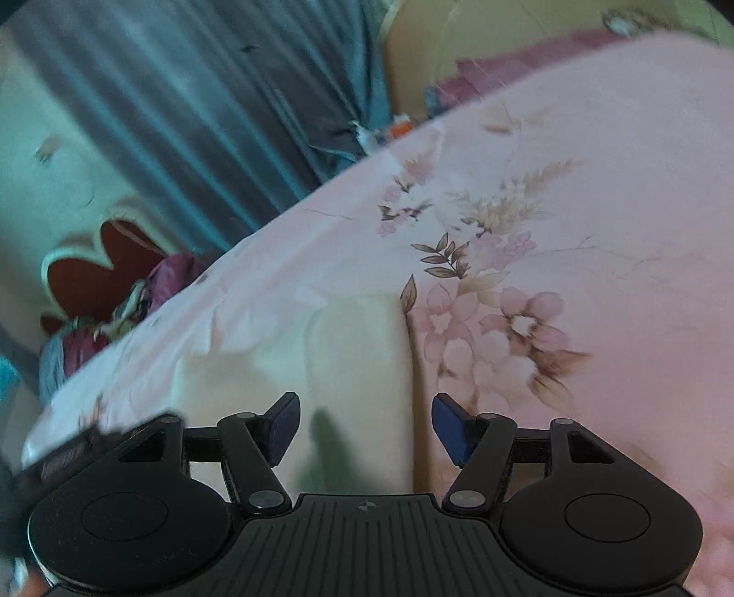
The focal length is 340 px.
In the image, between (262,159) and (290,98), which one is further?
(262,159)

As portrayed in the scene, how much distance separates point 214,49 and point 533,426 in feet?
4.706

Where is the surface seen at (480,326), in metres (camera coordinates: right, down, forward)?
(0.071, 0.005, 0.205)

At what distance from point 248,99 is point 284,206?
20.66 inches

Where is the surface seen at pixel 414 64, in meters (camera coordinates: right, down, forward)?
(0.193, -1.022, 1.091)

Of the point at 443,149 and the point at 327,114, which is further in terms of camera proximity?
the point at 327,114

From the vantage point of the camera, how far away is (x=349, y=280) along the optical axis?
0.292 meters

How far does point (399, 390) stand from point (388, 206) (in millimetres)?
215

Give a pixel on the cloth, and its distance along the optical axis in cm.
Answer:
[349, 367], 17.4 cm

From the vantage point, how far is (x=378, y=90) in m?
1.121

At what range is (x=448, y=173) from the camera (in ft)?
0.989

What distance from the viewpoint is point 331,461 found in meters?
0.147

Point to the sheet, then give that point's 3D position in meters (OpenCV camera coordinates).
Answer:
[596, 207], at (0.166, -0.080, 0.197)

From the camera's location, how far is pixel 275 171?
4.346ft

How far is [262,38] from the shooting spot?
0.920m

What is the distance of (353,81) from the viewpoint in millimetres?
1115

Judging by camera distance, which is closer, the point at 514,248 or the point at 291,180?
the point at 514,248

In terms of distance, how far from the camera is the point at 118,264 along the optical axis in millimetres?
1470

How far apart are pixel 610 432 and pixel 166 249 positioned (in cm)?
182.8
